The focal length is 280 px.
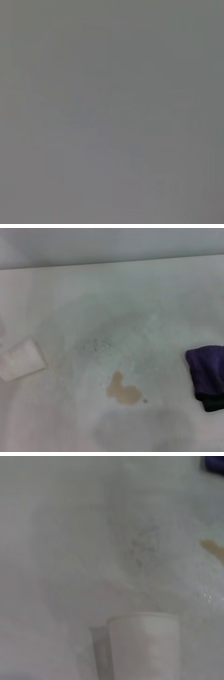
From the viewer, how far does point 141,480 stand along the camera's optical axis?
0.452 metres

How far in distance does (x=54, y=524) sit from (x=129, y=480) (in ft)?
0.474

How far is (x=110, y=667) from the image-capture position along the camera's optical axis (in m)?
0.304

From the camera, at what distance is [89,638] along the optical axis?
12.42 inches

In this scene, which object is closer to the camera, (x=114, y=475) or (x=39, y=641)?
(x=39, y=641)

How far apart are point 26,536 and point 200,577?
0.763 feet

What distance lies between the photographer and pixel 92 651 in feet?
1.012

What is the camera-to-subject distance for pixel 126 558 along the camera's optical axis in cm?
37.6

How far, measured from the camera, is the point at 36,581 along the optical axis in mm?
342

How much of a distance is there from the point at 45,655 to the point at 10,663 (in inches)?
1.40

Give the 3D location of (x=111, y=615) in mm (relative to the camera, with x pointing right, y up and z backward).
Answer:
(-1, -55, -332)

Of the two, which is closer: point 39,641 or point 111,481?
point 39,641

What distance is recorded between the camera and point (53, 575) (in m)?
0.349

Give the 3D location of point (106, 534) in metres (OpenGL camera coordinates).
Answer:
(-0.008, 0.047, -0.391)

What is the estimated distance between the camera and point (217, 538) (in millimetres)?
410

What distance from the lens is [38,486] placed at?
16.55 inches

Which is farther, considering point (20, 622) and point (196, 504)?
point (196, 504)

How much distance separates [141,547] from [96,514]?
0.082 metres

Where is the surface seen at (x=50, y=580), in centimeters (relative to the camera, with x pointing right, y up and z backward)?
(-7.5, -1.5, -34.6)

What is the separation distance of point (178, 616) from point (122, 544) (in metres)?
0.117

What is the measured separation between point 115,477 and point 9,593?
244 millimetres
